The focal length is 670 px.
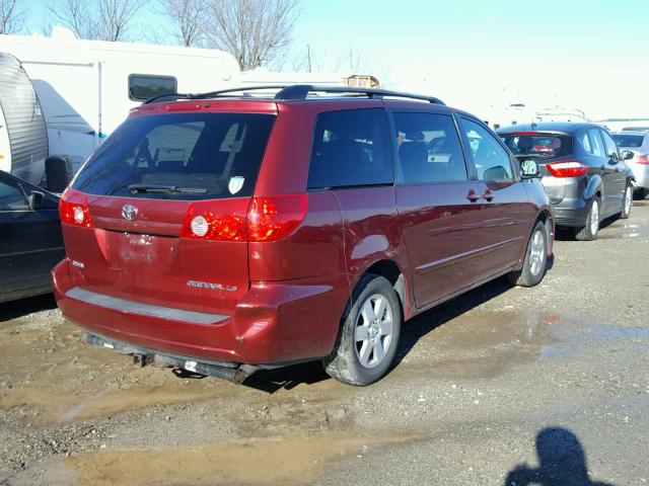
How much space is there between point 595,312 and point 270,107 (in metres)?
3.97

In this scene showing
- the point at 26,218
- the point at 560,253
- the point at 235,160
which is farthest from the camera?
the point at 560,253

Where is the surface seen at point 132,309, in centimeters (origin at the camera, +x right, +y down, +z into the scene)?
(-109, 38, 382)

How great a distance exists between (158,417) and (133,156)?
1.58m

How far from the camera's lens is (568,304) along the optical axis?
6.54 meters

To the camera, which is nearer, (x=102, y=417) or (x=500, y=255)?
(x=102, y=417)

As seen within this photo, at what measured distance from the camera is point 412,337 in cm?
546

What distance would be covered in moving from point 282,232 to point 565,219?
22.2 feet

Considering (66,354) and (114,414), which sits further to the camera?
(66,354)

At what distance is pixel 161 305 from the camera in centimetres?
376

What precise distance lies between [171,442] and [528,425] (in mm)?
2031

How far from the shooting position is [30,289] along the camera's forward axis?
5.85 meters

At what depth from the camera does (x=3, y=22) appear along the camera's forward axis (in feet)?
64.0

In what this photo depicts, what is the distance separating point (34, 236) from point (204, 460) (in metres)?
3.22

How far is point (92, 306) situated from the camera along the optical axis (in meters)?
3.99

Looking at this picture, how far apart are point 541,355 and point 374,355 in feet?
4.87

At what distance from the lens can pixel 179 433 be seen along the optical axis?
380 centimetres

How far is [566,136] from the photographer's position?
9219mm

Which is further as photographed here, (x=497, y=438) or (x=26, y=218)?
(x=26, y=218)

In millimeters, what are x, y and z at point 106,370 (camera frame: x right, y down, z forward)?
(-1520, 890, 4715)

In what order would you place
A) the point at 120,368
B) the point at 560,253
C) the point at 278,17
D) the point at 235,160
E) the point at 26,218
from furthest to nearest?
the point at 278,17, the point at 560,253, the point at 26,218, the point at 120,368, the point at 235,160

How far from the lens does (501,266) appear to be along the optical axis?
6238mm

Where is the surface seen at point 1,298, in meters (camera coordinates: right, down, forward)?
(-2.71, 0.46, 5.66)
